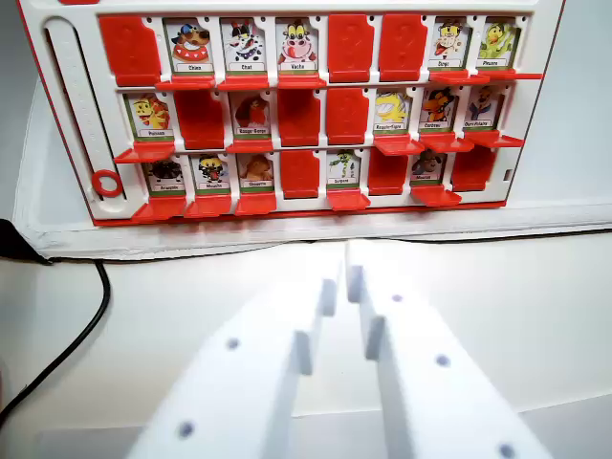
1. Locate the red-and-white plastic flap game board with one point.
<316, 206>
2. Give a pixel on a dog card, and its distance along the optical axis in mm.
<192, 46>, 198 millimetres
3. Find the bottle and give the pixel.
no bottle in this image
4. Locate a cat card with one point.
<246, 46>
